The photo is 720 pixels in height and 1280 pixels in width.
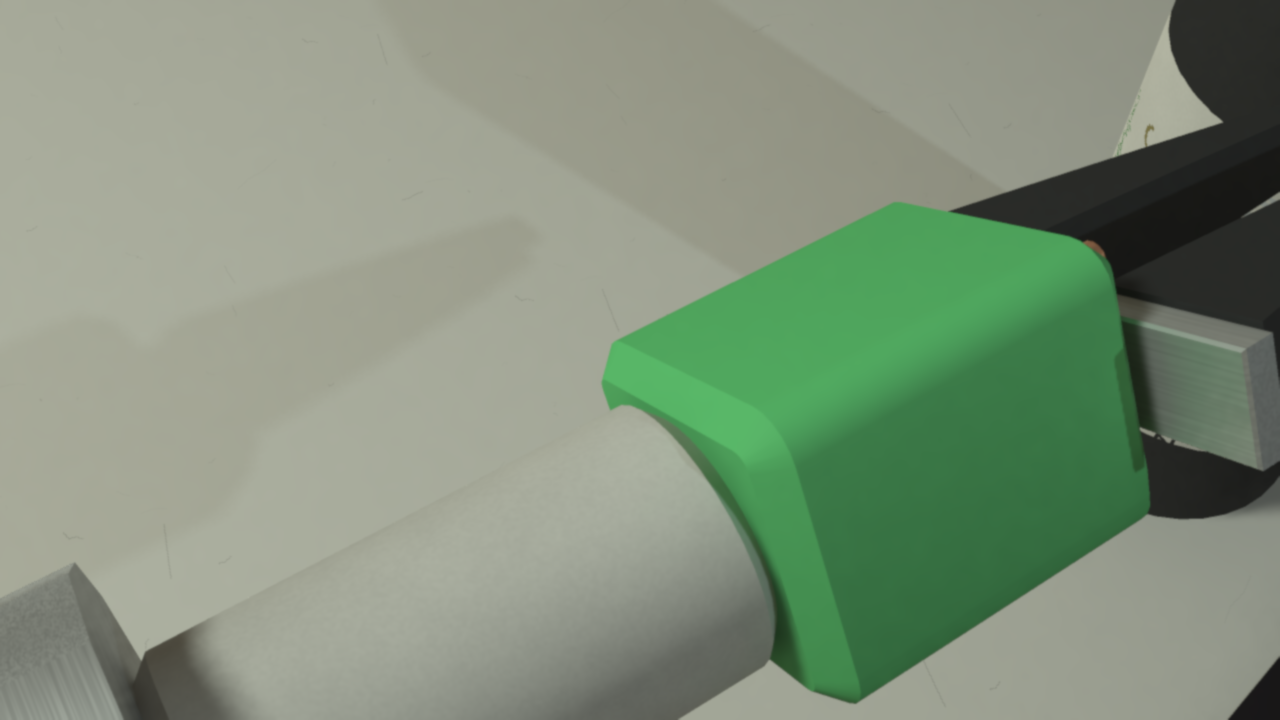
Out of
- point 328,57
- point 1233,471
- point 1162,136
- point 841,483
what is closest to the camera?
point 841,483

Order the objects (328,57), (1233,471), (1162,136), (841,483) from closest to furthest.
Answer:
(841,483) → (1162,136) → (1233,471) → (328,57)

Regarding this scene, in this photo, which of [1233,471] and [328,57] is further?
[328,57]

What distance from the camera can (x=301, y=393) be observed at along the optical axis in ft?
1.530

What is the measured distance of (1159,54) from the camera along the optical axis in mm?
350

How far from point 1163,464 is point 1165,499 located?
0.019 meters

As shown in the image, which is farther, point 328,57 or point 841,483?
point 328,57

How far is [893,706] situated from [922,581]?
0.230 meters

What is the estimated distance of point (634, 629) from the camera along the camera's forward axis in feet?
0.564

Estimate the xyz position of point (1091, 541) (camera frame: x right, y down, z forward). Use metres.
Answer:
(0.066, 0.027, 0.199)

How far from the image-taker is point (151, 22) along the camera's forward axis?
0.580m

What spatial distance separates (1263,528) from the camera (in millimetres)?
436

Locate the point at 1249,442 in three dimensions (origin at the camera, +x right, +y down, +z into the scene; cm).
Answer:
(8.3, 1.1, 18.5)

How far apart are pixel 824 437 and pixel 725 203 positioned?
35.4 cm

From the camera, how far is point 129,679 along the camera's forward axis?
171 mm

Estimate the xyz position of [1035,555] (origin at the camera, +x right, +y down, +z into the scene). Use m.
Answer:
(0.057, 0.028, 0.194)

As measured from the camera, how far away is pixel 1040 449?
0.190 metres

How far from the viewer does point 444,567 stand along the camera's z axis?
171 millimetres

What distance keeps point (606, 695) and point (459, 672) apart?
0.064ft

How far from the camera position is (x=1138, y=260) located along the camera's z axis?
24.5cm

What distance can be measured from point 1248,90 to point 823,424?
0.198 metres

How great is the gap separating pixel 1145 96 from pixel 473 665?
0.269 metres

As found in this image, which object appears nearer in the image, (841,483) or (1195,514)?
(841,483)
